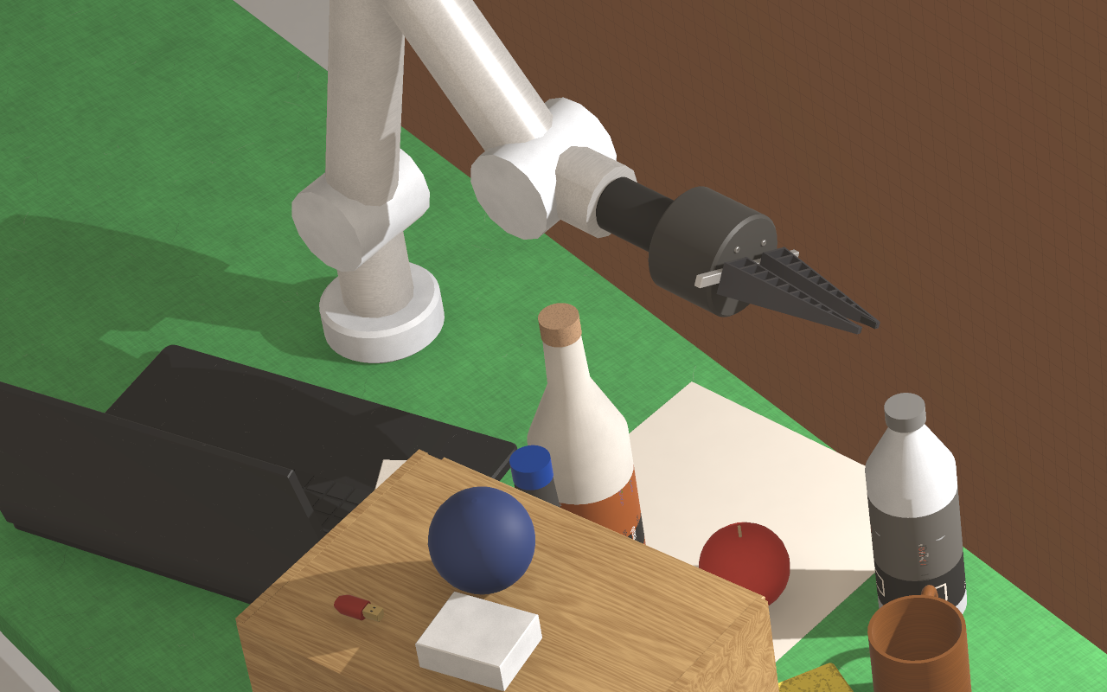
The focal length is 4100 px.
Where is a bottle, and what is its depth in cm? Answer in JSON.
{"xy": [914, 509], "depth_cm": 303.2}
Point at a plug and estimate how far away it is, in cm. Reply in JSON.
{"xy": [358, 608], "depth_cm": 276.9}
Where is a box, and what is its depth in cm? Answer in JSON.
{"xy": [478, 641], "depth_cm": 271.2}
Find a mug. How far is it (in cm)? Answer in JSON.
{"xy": [919, 645], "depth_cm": 305.2}
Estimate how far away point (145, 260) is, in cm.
358.8
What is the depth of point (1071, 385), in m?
3.651
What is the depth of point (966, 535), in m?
3.952
